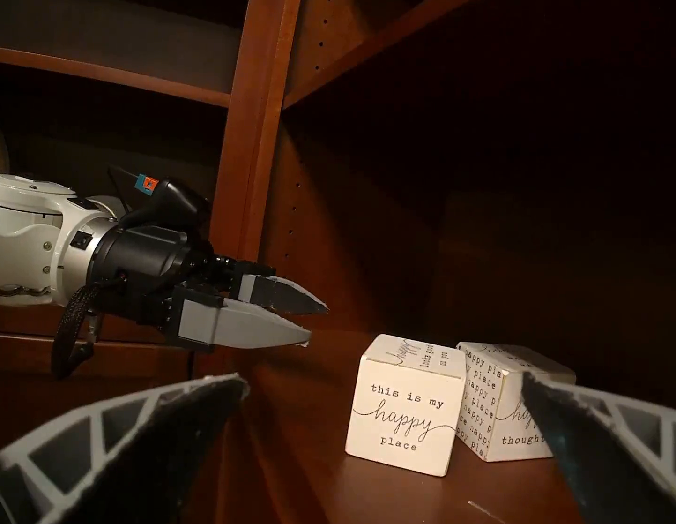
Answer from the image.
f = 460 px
How far does the point at (510,221) lie from the point of view of this shot in m?
Answer:
0.564
What's the distance from my viewpoint to the point at (241,235) in m?
Answer:
0.605
depth of the point at (334,12)
In m, please.
Answer:
0.604
Estimate the distance that separates the point at (510,221) and the point at (334,172). In m, please.
Answer:
0.249
Give the 3D distance separating the point at (89,220) and the point at (241,235). In m, please.
Answer:
0.262
Say whether the point at (334,172) sits closer to the lens than the point at (89,220) does. Return a boolean.
Answer:
False
is the camera less than 0.4 m away from the point at (175,336)
Return a boolean.
Answer:
True
What is the depth value of the point at (457,444) in m?
Answer:
0.370
